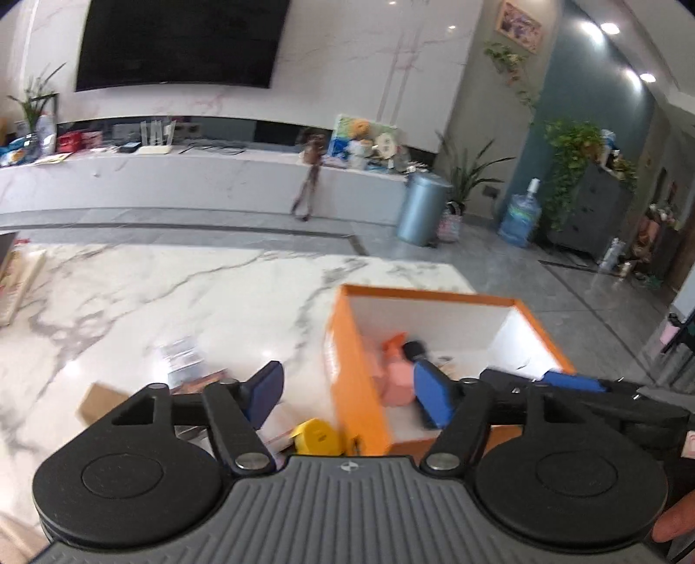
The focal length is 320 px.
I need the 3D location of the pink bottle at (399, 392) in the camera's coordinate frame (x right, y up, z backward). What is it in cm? (6.2, -12.8, -38.3)
